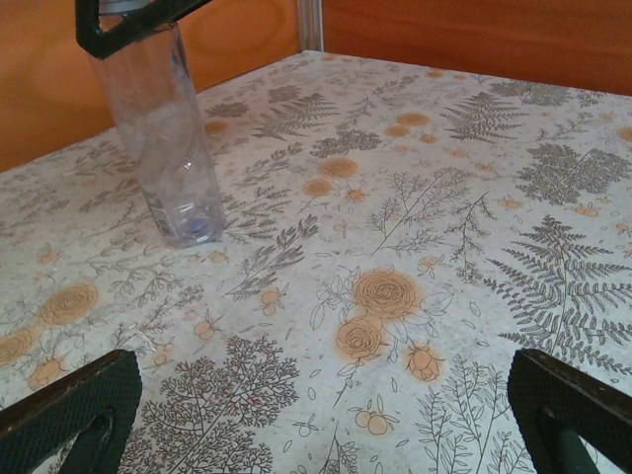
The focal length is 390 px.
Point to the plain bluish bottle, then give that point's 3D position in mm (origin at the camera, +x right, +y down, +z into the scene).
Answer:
(173, 148), at (-98, -60, 262)

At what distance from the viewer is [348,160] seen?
0.403 metres

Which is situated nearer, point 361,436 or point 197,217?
point 361,436

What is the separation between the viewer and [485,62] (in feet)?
2.011

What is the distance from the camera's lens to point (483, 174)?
367 millimetres

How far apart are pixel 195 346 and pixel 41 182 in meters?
0.304

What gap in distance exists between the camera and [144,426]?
0.198 meters

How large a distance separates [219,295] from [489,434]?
0.588ft

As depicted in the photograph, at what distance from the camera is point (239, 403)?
20.5 cm

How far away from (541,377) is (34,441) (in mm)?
96

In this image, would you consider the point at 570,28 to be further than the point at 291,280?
Yes

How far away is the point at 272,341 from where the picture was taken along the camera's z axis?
235 mm

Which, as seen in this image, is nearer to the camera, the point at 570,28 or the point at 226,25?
the point at 570,28

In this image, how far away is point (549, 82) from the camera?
22.52 inches

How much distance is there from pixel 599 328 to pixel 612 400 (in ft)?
0.664

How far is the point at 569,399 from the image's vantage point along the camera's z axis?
7.2 centimetres

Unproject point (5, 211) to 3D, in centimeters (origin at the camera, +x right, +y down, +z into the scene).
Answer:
(-29.9, -2.3, 36.5)

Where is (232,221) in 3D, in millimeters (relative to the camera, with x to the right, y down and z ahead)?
(-72, -12, 331)
